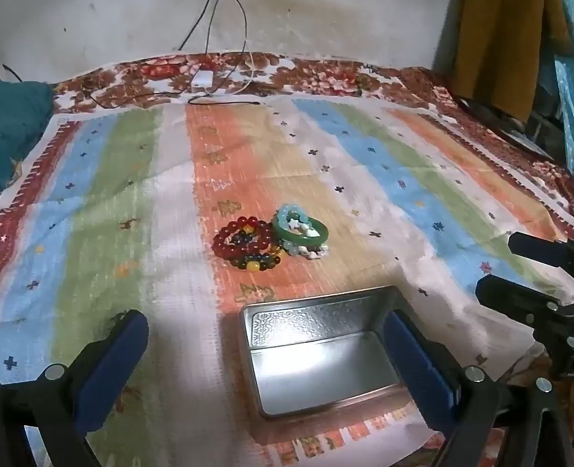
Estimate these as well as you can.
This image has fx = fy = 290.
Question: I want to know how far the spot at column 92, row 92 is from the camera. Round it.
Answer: Roughly 27 inches.

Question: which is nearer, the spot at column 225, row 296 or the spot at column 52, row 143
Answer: The spot at column 225, row 296.

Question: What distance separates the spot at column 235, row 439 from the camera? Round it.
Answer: Roughly 7 inches.

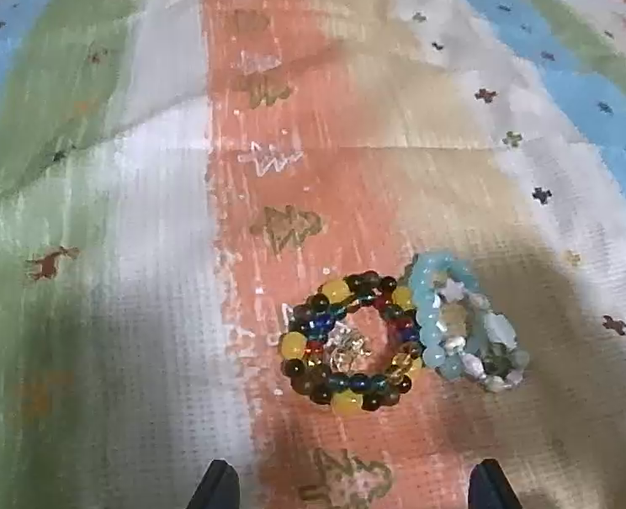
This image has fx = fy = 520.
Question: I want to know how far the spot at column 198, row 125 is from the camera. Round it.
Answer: Roughly 14 inches.

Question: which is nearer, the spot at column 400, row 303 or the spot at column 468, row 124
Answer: The spot at column 400, row 303.

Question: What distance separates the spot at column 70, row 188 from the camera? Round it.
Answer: Roughly 12 inches.

